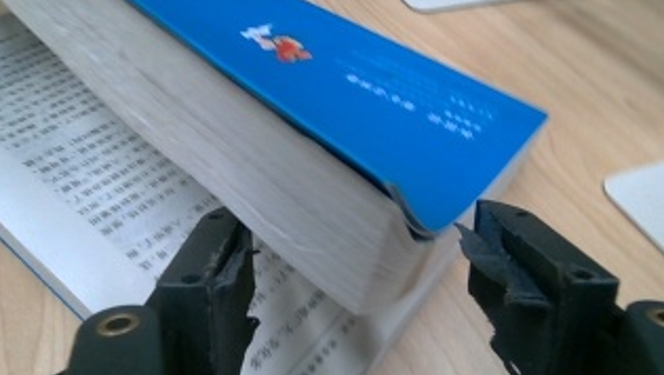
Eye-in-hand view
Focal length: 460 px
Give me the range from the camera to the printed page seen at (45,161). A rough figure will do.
0.17 meters
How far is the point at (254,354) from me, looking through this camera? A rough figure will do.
0.13 meters
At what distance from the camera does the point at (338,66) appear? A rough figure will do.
0.19 meters
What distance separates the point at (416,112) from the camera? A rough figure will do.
0.17 meters
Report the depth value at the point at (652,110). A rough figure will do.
0.25 meters
